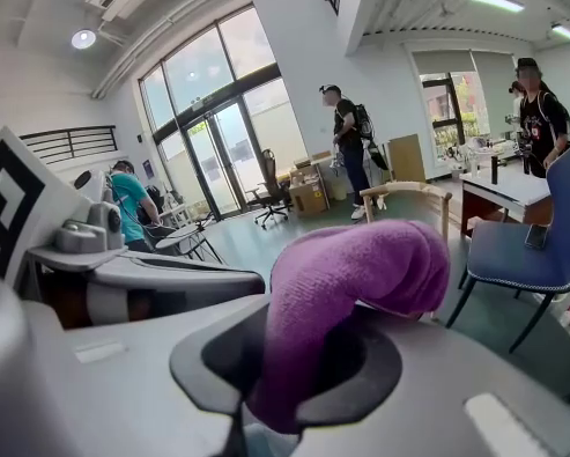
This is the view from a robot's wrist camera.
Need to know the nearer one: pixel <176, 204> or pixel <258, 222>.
pixel <258, 222>
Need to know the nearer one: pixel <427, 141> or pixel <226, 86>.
pixel <427, 141>
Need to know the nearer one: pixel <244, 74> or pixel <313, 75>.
pixel <313, 75>
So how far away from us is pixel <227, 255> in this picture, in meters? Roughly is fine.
2.3
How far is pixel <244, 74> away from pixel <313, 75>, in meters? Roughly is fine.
1.4
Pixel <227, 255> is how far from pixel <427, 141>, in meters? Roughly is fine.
3.8
